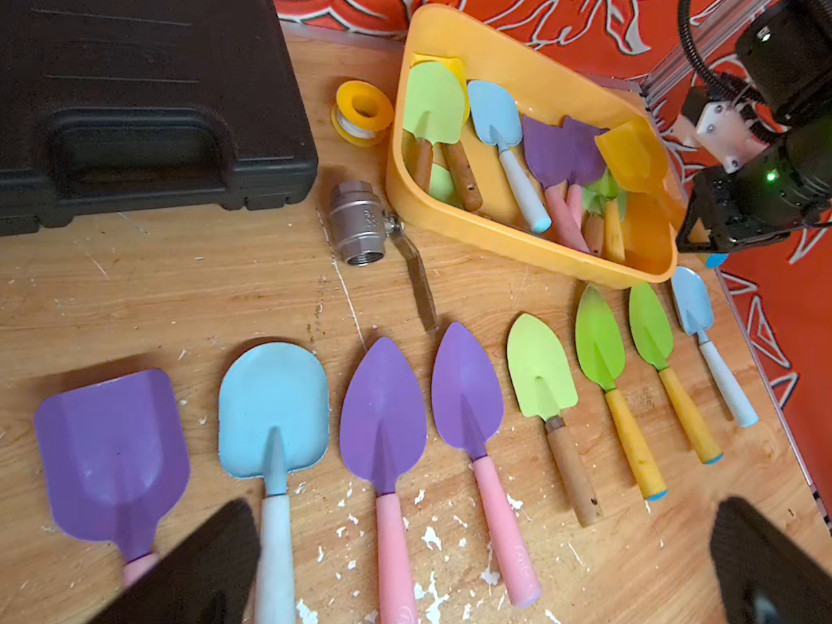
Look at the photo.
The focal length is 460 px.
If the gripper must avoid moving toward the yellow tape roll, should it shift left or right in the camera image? right
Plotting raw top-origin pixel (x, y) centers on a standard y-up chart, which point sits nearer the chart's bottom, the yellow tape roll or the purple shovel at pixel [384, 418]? the yellow tape roll
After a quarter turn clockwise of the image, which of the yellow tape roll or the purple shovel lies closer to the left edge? the purple shovel
